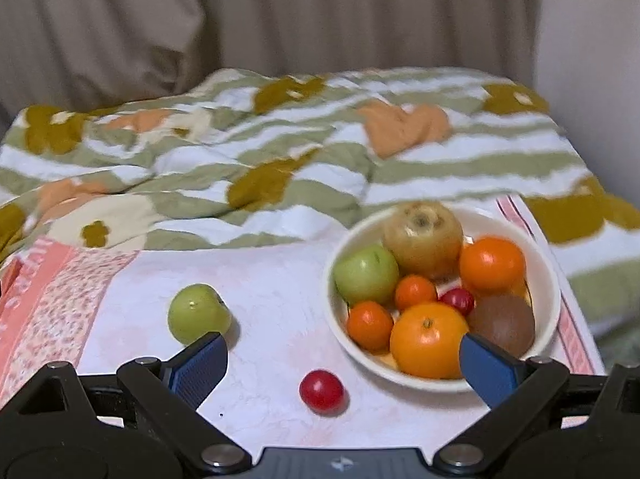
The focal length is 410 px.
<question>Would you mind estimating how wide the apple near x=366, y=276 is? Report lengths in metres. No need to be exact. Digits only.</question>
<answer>0.05</answer>
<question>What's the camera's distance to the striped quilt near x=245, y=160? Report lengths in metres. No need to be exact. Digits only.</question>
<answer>0.90</answer>
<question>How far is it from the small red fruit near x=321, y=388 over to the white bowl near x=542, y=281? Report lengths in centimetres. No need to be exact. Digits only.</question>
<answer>20</answer>
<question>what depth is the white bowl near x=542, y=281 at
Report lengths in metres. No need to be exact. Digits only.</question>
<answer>0.32</answer>
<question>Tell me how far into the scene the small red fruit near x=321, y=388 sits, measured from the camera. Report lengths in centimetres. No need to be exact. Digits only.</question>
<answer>28</answer>
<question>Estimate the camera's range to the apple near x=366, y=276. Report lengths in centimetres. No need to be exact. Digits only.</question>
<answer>32</answer>
